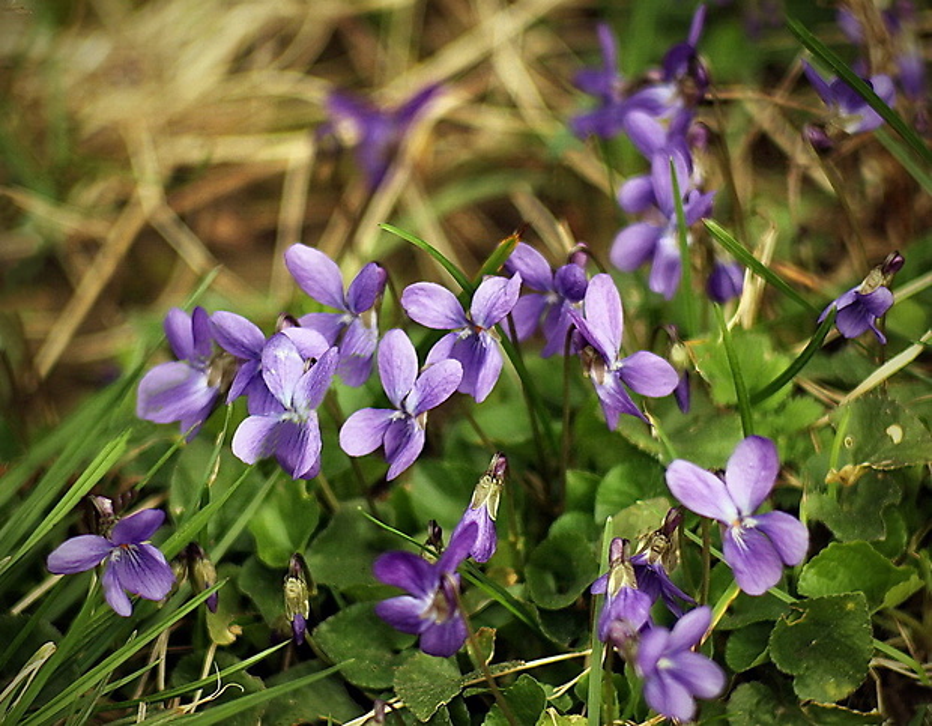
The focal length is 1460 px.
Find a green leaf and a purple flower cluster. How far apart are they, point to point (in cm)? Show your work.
Green leaf: pixel (857, 574), depth ~ 21.2 cm
Purple flower cluster: pixel (665, 157), depth ~ 23.1 cm
Offset in the image plane ~ 6.8 cm
Depth offset = 23.1 - 21.2 = 1.9 cm
Total distance = sqrt(offset in the image plane**2 + depth offset**2) = sqrt(6.8**2 + 1.9**2) = 7.1 cm
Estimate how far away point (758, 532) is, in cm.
18.9
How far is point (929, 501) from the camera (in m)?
0.230
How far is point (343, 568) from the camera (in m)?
0.224
